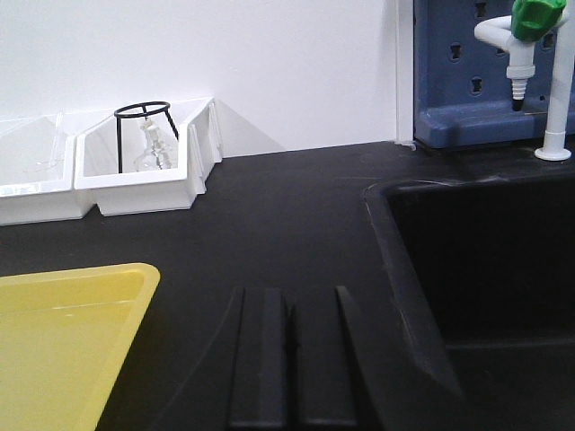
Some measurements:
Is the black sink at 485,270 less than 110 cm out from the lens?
yes
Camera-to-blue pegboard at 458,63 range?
It's roughly 71.1 cm from the lens.
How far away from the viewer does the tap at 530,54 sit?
About 43.3 cm from the camera.
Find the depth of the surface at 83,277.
Close to 43.3 cm.
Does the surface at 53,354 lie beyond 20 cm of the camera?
yes
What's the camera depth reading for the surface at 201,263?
Looks like 49.1 cm.
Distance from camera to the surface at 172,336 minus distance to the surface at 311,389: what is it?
The surface at 172,336 is 30.6 cm farther back.
